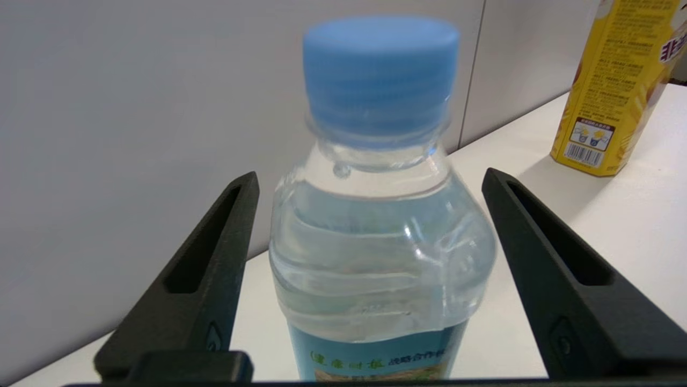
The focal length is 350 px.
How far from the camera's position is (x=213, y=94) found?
7.66 inches

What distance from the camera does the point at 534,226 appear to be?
9.5cm

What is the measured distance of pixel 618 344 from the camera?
0.204ft

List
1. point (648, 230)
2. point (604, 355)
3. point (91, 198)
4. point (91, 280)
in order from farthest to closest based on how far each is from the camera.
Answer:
point (648, 230)
point (91, 280)
point (91, 198)
point (604, 355)

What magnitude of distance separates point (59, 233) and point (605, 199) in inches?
15.75

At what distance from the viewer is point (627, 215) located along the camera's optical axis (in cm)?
29.0

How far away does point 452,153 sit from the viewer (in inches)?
14.87

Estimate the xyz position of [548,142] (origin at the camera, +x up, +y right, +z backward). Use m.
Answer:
(0.062, 0.223, -0.385)

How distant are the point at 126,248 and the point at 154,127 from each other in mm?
77

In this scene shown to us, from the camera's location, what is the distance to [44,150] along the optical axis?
15.9cm

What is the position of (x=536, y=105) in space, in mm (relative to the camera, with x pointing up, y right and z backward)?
(124, 251, -458)

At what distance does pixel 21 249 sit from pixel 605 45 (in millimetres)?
414

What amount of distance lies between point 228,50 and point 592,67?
0.293m

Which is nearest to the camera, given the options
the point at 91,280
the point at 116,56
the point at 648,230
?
the point at 116,56

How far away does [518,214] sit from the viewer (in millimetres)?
103

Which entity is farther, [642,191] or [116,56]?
[642,191]

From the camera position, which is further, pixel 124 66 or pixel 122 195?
pixel 122 195

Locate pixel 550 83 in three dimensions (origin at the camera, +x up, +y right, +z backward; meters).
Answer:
(0.150, 0.264, -0.449)

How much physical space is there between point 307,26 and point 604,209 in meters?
0.285

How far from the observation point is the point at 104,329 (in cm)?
21.9

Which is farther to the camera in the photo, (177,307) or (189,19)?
(189,19)

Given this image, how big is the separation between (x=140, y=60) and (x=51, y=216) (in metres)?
0.090

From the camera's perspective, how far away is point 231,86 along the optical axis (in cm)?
19.8
